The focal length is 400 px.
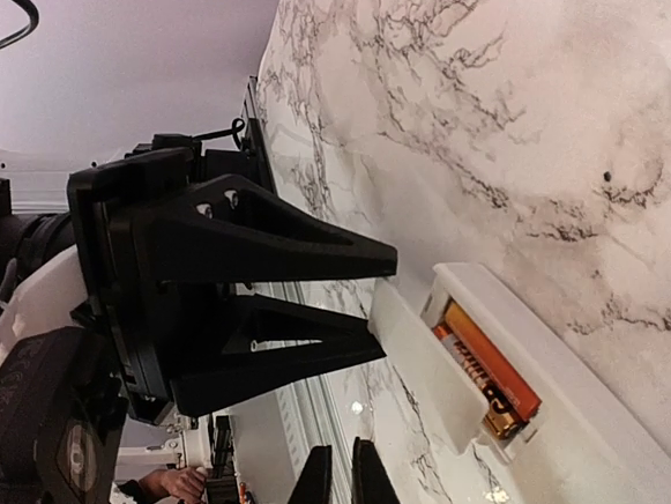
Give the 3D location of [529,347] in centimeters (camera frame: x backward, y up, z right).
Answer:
(-9.1, -2.4, 4.9)

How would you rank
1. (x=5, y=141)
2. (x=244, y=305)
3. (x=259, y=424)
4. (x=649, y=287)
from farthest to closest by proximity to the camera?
(x=5, y=141), (x=259, y=424), (x=244, y=305), (x=649, y=287)

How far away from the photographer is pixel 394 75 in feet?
0.618

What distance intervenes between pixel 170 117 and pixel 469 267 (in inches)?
23.67

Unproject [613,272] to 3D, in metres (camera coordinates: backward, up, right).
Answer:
(-0.085, -0.005, 0.072)

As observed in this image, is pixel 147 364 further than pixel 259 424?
No

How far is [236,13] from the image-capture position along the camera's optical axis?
1.603ft

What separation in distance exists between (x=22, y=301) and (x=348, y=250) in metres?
0.099

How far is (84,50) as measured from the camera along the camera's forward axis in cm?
45.4

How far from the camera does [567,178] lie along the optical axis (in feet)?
0.327

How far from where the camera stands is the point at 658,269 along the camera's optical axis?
0.240 feet

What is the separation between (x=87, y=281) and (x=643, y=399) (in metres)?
0.167

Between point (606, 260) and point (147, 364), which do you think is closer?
point (606, 260)

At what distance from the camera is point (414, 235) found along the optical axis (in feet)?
0.567

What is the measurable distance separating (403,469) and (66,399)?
15.4 centimetres

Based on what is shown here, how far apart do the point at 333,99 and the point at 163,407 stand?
0.217 metres

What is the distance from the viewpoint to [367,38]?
21.5 centimetres

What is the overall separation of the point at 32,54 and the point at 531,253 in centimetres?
66.7

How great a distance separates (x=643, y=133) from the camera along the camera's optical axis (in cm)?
7.6

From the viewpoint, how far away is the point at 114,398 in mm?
90

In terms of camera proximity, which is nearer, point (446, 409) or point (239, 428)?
point (446, 409)

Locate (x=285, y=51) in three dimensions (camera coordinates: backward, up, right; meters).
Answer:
(-0.389, 0.215, -0.053)

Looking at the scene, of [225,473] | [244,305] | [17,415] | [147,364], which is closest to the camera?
[17,415]
